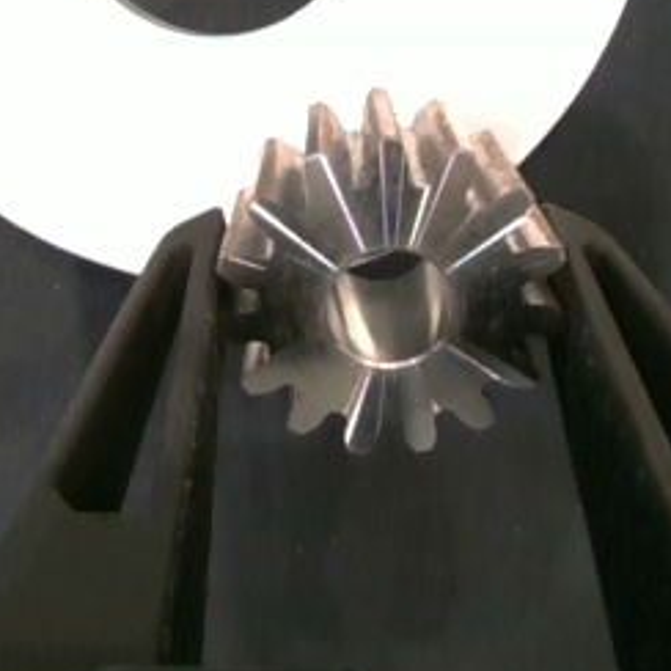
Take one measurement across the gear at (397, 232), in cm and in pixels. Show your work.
Actual size ≈ 4.6 cm
Edges: (344, 441), (430, 105)
Apparent size = √((430 - 344)² + (441 - 105)²) = 347 px
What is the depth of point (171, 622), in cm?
7.1
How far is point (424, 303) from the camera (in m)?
0.11
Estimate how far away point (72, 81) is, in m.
0.15
